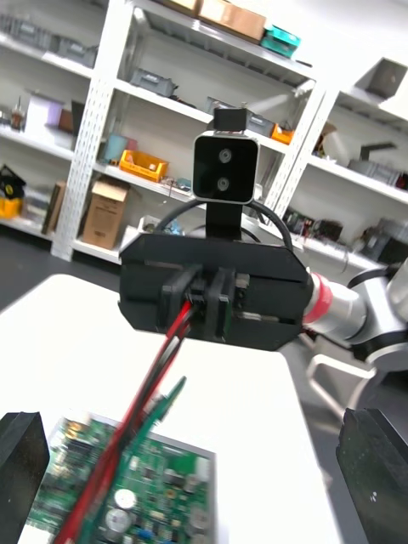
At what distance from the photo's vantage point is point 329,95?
6.918 ft

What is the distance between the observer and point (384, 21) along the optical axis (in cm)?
214.3

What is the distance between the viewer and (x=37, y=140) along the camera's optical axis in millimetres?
2358

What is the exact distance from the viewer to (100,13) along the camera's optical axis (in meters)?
2.248

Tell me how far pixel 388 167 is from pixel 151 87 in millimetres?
1734

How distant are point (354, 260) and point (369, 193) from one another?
23.71 inches

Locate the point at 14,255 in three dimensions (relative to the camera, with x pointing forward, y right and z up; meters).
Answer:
(2.320, -1.304, 0.108)

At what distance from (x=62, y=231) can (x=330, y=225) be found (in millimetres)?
2099

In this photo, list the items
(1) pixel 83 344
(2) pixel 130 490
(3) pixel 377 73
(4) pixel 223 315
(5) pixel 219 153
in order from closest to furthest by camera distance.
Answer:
(4) pixel 223 315, (5) pixel 219 153, (2) pixel 130 490, (1) pixel 83 344, (3) pixel 377 73

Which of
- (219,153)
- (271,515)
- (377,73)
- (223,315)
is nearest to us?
(223,315)

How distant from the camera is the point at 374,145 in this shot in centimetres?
239.8

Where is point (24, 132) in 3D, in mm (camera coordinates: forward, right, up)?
(2417, -1295, 1017)

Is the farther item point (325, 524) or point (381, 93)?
point (381, 93)

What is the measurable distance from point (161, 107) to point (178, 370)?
232.6 centimetres

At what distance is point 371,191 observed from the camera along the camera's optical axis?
267.3cm

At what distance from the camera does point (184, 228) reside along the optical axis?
2.672 metres

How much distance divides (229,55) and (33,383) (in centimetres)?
243.5

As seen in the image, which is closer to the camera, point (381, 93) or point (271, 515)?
point (271, 515)

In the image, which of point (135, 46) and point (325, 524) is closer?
point (325, 524)

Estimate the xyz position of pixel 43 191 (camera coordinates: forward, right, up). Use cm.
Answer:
(262.4, -124.5, 62.7)

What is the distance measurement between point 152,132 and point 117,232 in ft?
2.748

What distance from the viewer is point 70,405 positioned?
574 mm

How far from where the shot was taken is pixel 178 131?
259.2 cm
